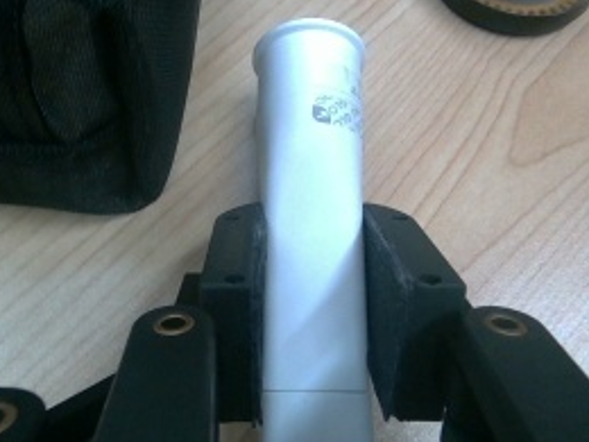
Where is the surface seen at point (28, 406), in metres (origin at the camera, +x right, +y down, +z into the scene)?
(-0.032, 0.023, 0.057)

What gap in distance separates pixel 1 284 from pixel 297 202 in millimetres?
73

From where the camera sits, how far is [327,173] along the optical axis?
0.296 feet

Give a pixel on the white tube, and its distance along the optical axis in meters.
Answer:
(311,241), 0.088 meters

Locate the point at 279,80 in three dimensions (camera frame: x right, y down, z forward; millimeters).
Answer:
(-3, -27, 95)

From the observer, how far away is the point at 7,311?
0.348 feet

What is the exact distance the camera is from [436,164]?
12.6 cm

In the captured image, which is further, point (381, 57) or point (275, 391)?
point (381, 57)

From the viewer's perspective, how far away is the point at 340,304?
0.282 feet

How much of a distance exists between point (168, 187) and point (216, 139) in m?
0.018

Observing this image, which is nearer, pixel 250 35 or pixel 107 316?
pixel 107 316

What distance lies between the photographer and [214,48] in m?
0.138

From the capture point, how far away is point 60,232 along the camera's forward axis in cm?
11.4

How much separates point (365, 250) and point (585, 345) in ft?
0.188

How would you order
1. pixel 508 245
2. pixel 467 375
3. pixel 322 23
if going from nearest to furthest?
pixel 467 375 < pixel 322 23 < pixel 508 245

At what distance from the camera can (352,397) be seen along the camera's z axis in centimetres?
8.2

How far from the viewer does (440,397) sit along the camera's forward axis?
0.260 feet

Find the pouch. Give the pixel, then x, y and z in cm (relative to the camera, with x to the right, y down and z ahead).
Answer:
(10,71), at (-4.3, -2.2, 7.1)

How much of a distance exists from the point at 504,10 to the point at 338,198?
0.288ft
